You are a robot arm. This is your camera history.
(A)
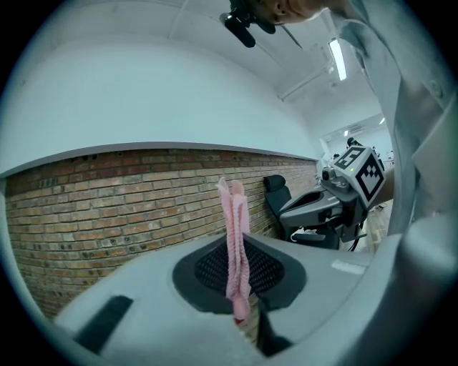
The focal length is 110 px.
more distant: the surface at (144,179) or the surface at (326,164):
surface at (326,164)
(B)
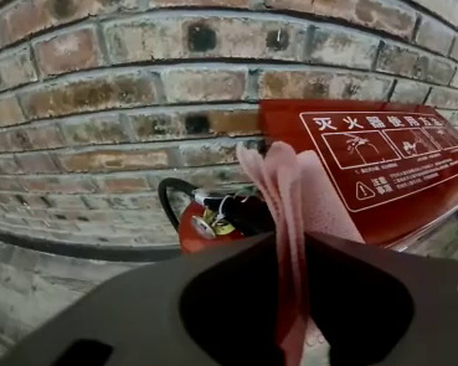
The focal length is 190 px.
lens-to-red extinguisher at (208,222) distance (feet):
0.7
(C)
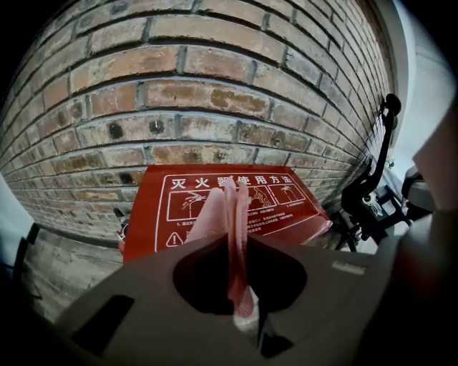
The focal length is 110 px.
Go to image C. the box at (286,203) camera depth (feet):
0.6
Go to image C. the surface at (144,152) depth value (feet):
0.6
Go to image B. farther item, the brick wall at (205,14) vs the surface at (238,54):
surface at (238,54)
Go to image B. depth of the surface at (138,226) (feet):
1.6
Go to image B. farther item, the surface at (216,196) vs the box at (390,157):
surface at (216,196)
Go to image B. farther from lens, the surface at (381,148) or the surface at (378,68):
surface at (378,68)
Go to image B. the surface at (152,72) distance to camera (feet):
0.7
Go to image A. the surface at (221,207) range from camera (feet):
2.7
